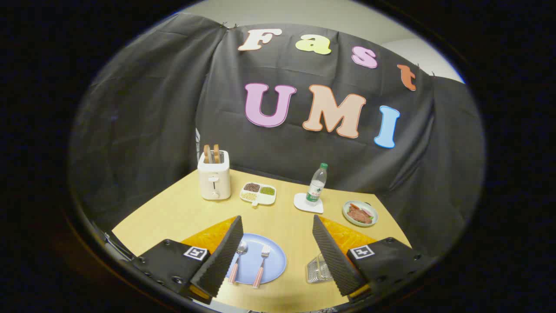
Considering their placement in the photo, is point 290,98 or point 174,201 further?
point 290,98

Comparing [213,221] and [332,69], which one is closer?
[213,221]

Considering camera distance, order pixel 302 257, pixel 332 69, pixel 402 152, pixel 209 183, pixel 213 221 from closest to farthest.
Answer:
pixel 302 257, pixel 213 221, pixel 209 183, pixel 332 69, pixel 402 152

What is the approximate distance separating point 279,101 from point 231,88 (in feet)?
1.009

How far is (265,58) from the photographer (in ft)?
2.039

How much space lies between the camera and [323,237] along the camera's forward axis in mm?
102

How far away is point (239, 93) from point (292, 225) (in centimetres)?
82.4

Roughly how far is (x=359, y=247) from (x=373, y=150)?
0.873 metres

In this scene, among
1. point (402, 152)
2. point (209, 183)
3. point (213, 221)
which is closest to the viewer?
point (213, 221)

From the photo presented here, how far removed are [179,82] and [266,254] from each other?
3.386 feet

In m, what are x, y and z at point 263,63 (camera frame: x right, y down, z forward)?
(-0.105, -0.661, 0.636)

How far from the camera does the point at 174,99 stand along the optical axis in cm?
57.7

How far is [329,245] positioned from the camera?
0.285 feet

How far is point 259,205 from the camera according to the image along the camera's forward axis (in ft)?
1.864

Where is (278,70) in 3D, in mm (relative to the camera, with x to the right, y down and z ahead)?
(-18, -598, 647)

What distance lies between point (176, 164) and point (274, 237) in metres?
0.796

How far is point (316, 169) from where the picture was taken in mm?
834

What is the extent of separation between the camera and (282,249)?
33.1 cm

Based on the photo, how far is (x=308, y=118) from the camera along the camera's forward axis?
0.737 m

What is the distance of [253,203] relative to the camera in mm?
558

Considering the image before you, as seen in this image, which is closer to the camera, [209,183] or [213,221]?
[213,221]

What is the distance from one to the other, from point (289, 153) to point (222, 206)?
0.495 metres

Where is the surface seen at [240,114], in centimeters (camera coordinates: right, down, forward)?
(-24.1, -31.8, 76.3)
